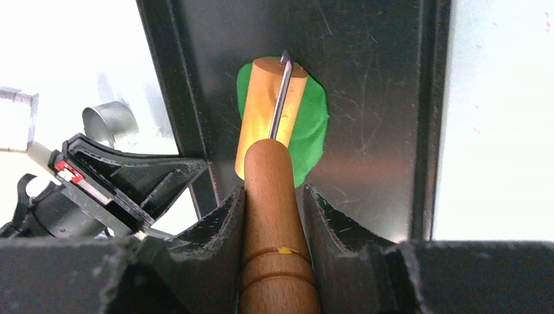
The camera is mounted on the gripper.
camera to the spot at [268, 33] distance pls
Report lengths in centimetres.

20.2 cm

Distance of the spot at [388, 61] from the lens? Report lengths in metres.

0.173 m

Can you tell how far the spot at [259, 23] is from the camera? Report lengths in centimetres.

20.2 cm

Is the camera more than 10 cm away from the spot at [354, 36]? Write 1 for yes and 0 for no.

1

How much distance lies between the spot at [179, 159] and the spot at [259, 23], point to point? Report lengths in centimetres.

15.7 cm

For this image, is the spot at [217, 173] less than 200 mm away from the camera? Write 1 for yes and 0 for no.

0

